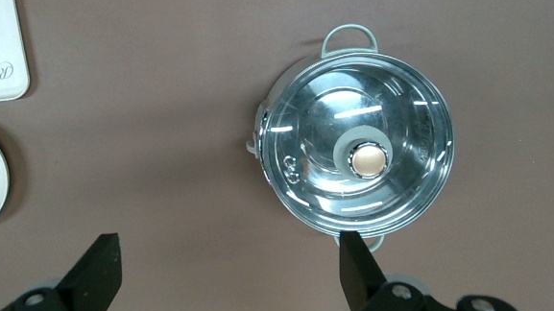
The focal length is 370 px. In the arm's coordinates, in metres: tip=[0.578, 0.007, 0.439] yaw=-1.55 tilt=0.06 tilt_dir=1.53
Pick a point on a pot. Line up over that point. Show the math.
Pot: pixel (351, 144)
Where the gripper would land: (259, 117)
Offset right in the picture ≈ 0.111 m
Offset up in the picture ≈ -0.019 m
Picture right, in the arm's axes = (cos(yaw), sin(yaw)) = (cos(-1.55), sin(-1.55)) = (0.021, -1.000)
Picture up, in the arm's axes = (-sin(yaw), cos(yaw)) = (1.000, 0.021)
Move = offset right × picture right + offset up × picture up = 0.111 × (0.021, -1.000) + (-0.019) × (1.000, 0.021) = (-0.017, -0.111) m
Goal = tip + move = (0.578, 0.007) + (-0.017, -0.111) = (0.561, -0.104) m
Length of the move = √((-0.017)² + (-0.111)²) = 0.112 m
Lined up before the move (within 0.02 m)? 0.112 ≥ 0.02, so no
